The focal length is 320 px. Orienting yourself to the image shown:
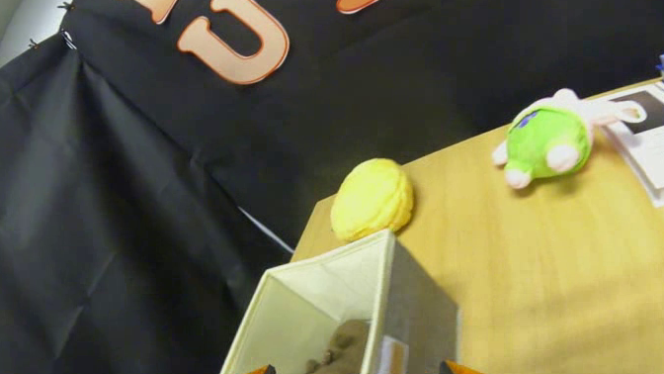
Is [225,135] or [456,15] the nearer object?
[456,15]

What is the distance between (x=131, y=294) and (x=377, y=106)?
840mm

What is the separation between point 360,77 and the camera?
2.335ft

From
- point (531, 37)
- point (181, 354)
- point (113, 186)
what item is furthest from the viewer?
point (113, 186)

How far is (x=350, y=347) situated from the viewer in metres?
0.350

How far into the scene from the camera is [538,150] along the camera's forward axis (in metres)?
0.356

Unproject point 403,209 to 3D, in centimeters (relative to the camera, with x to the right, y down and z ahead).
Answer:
(11.6, 4.0, 51.7)

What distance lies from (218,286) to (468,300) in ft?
2.487

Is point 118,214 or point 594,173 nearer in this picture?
point 594,173

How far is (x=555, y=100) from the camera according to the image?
34.9 cm

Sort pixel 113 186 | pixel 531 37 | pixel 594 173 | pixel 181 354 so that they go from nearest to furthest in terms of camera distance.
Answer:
1. pixel 594 173
2. pixel 531 37
3. pixel 181 354
4. pixel 113 186

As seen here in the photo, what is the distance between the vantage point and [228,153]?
983mm

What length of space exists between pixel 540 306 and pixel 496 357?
0.080m

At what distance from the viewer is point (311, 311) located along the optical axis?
1.269 feet

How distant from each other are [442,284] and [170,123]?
971mm

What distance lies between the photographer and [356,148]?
2.761 ft

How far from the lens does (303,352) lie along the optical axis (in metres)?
0.347

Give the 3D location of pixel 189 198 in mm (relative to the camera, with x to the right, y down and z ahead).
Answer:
(-421, 26, 894)

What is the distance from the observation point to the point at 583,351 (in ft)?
0.636

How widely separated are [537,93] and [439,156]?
0.941 feet

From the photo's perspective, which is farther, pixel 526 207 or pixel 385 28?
pixel 385 28

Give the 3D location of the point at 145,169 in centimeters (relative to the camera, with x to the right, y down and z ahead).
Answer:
(-56.7, -8.2, 87.7)

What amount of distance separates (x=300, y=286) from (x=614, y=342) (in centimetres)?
35.9
